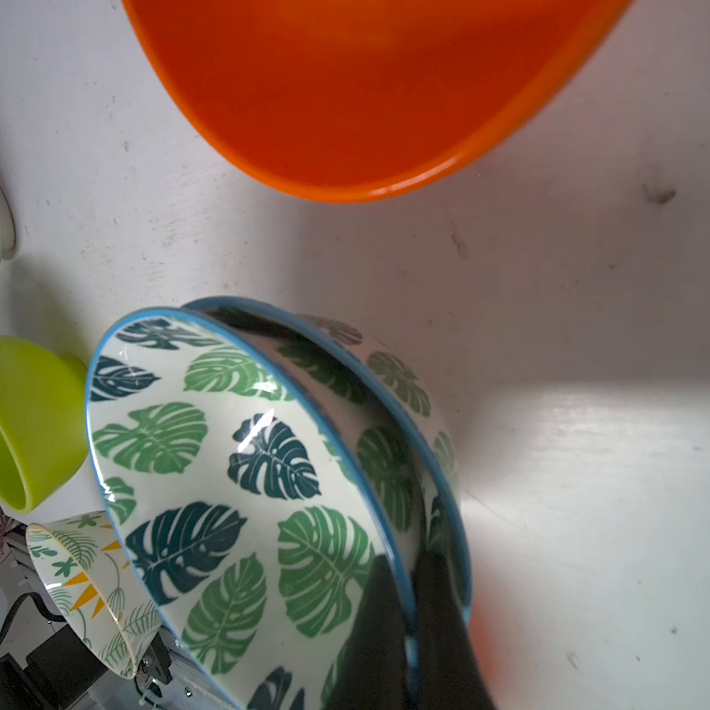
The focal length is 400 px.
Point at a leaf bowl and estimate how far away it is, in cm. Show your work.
Pixel: (78, 535)
Opposite edges: (59, 520), (136, 664)
Size in pixels = √((136 - 59)² + (664 - 520)²) = 163 px
Physical size ≈ 10.1 cm
Depth = focal length × physical size / size in pixels = 400 × 10.1 / 163 = 24.8 cm
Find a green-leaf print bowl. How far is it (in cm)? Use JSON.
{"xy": [244, 508], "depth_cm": 15.0}
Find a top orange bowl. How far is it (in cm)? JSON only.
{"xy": [351, 96], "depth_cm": 9.1}
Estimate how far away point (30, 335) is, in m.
0.30
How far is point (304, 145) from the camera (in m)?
0.08
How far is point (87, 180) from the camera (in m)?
0.21
